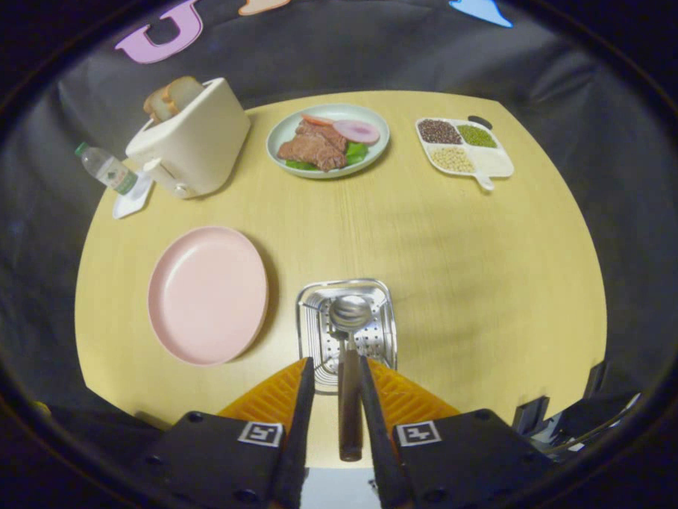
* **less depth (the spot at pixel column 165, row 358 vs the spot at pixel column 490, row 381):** The spot at pixel column 490, row 381.
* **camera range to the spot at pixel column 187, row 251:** 326 millimetres.
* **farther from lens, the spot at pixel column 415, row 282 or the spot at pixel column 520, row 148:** The spot at pixel column 520, row 148.
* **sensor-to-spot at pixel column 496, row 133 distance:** 377 millimetres.
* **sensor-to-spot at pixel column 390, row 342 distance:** 256 millimetres.
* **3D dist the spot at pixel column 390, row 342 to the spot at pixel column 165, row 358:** 338 millimetres.
